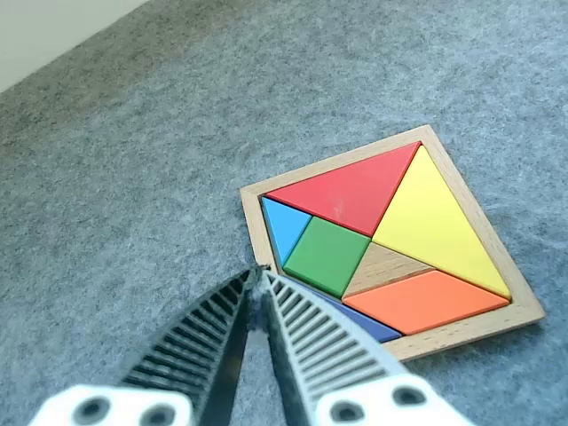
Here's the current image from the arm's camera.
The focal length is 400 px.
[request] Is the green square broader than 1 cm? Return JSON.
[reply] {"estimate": true}
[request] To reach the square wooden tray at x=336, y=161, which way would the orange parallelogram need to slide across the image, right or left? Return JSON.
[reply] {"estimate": "left"}
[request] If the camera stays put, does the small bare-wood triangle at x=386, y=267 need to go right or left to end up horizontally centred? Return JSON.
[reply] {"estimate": "left"}
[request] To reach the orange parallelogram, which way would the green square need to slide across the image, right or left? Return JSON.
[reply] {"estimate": "right"}
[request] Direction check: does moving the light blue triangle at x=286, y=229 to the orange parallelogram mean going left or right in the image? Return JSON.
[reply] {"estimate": "right"}
